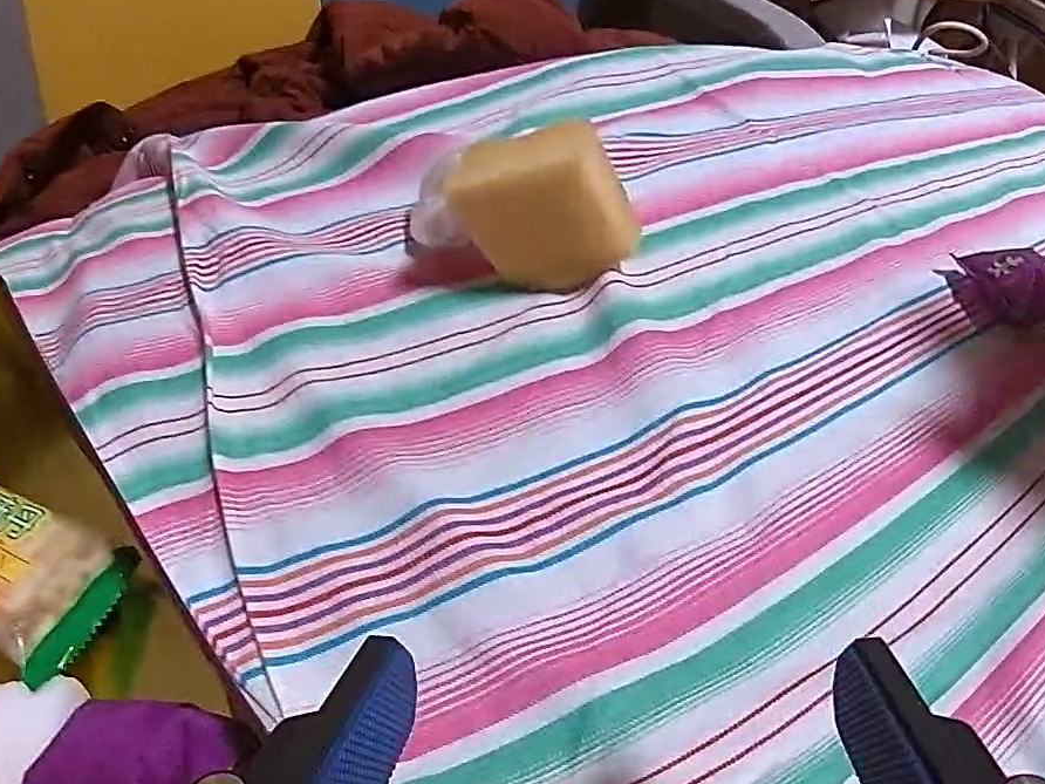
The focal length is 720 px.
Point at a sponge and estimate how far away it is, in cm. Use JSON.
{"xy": [545, 210], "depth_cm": 25.8}
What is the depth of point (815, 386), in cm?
27.2
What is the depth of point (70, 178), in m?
0.46
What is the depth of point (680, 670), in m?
0.19
